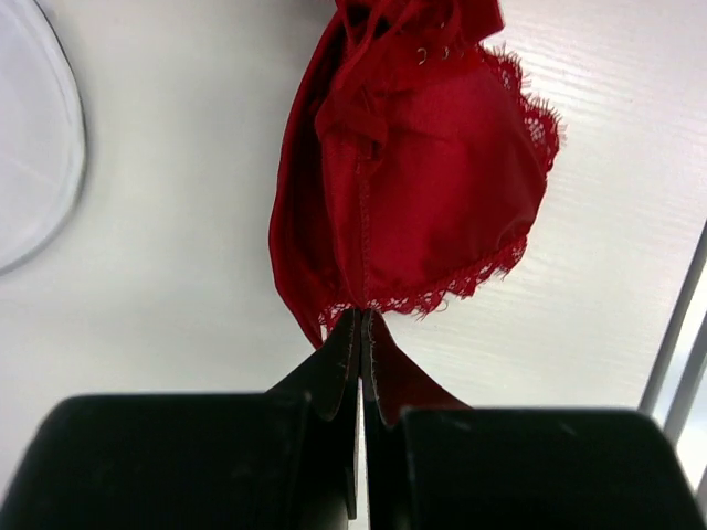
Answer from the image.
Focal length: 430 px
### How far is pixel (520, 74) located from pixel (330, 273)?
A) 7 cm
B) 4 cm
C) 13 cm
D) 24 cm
C

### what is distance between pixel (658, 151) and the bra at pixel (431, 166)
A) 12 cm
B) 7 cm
A

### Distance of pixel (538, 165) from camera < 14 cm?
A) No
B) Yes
A

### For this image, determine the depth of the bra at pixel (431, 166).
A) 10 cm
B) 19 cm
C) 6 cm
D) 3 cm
B

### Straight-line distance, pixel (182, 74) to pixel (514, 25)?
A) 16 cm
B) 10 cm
A

